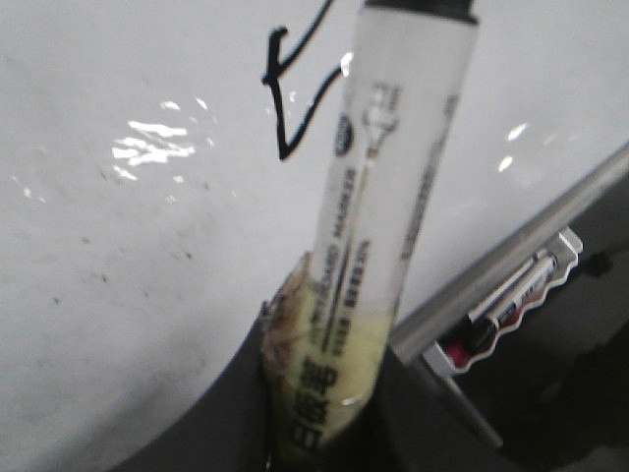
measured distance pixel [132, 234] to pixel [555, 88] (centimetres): 24.6
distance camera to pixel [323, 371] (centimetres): 8.0
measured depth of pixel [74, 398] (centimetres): 14.7
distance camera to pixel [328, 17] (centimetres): 18.0
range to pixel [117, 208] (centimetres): 14.6
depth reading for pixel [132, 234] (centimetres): 15.0
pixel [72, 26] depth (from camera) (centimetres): 13.2
